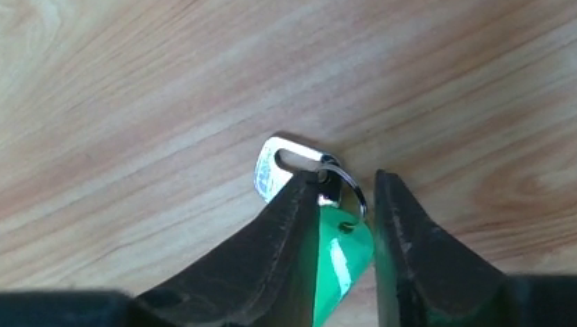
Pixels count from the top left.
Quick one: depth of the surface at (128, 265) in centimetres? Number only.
19.0
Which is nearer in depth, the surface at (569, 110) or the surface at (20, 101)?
surface at (569, 110)
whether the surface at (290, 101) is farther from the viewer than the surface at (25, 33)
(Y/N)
N
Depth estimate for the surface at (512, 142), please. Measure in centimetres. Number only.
13.4
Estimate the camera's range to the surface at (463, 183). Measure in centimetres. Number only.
14.2
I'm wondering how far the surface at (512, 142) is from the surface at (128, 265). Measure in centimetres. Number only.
12.0
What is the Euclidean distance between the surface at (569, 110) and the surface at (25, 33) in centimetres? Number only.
14.7
